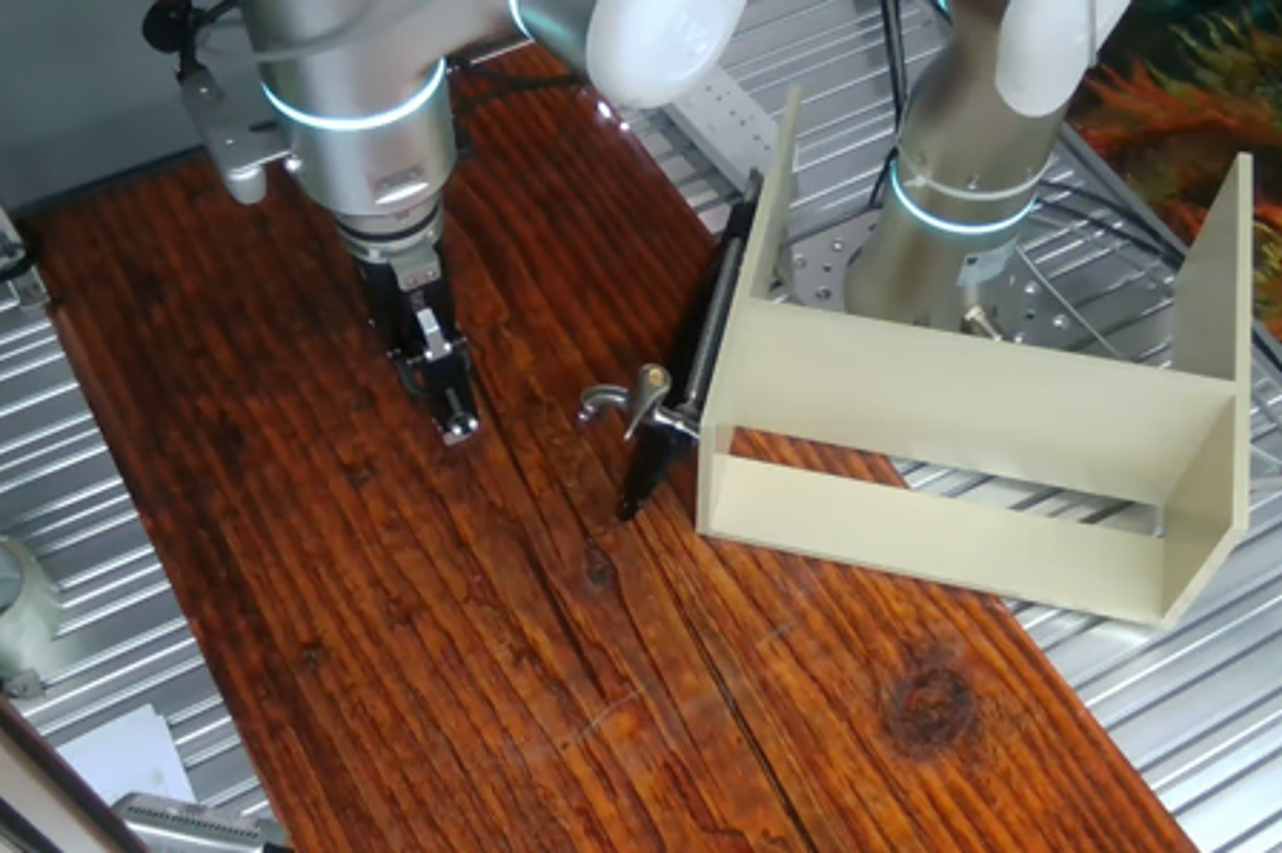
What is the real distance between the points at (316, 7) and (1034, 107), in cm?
57.8
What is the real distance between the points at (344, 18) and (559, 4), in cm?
10.6
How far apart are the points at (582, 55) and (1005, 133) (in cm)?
47.3
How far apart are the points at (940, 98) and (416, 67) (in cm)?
48.3
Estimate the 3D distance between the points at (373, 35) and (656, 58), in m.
0.143
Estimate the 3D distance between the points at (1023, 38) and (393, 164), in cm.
46.1
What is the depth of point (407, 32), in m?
0.679
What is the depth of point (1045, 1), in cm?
89.4
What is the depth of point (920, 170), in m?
1.084
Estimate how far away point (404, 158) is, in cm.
74.1
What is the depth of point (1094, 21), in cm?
93.7
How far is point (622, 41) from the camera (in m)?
0.640
